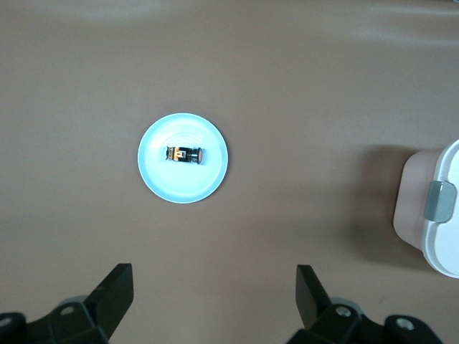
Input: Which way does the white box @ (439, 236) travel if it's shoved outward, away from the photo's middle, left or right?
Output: right
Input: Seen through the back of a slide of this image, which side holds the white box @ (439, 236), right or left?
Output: left
